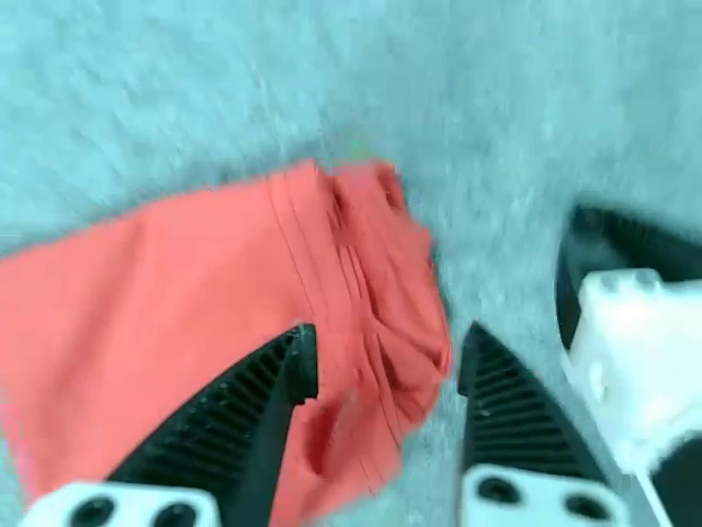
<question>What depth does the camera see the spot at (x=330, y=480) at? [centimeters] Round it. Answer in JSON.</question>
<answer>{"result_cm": 22}</answer>
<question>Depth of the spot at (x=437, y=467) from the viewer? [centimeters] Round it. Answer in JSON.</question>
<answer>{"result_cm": 25}</answer>
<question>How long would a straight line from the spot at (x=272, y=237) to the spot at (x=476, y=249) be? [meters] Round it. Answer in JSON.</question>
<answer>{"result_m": 0.10}</answer>
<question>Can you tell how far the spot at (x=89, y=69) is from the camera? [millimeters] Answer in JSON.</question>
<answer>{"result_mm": 211}</answer>
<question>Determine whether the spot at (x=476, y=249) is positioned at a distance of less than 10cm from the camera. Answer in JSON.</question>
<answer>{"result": false}</answer>
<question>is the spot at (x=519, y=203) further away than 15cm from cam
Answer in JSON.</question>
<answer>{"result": true}</answer>
